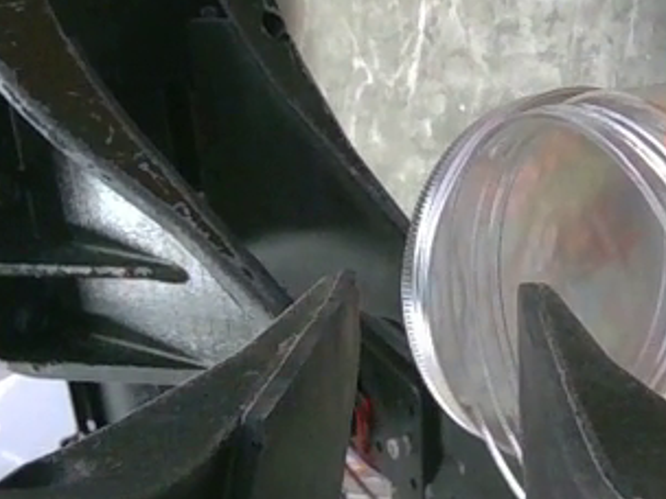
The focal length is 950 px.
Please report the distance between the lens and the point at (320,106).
Roughly 22.6 cm.
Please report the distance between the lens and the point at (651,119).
Roughly 14.8 cm.
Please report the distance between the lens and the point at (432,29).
Roughly 40.3 cm.
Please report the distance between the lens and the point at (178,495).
Roughly 6.9 cm.
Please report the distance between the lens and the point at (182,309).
Roughly 19.9 cm.
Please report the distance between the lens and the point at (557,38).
Roughly 31.7 cm.
